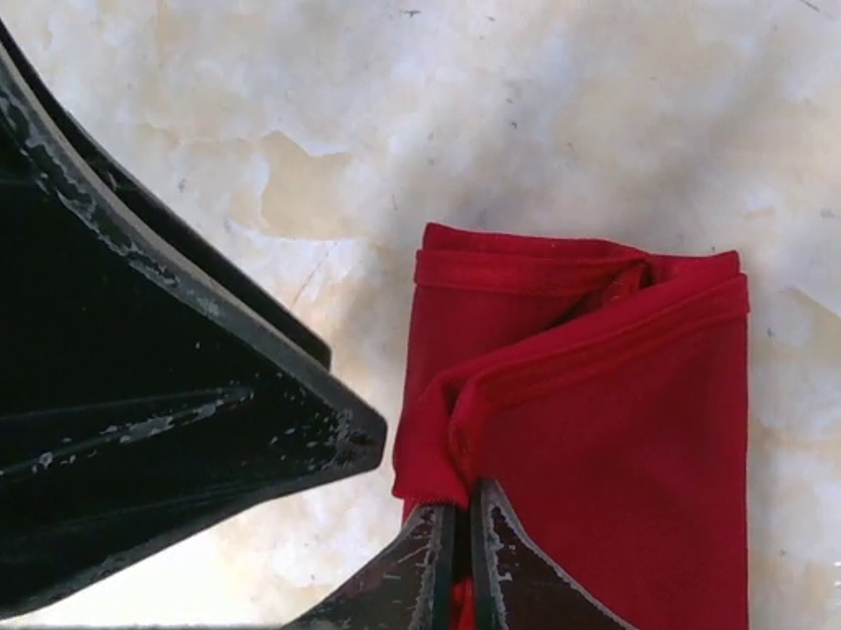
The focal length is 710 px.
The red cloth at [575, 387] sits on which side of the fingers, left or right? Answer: Right.
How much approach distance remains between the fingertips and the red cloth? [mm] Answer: 17 millimeters.
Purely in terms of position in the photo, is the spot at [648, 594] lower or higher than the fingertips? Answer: Lower.
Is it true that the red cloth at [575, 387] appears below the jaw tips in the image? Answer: No.
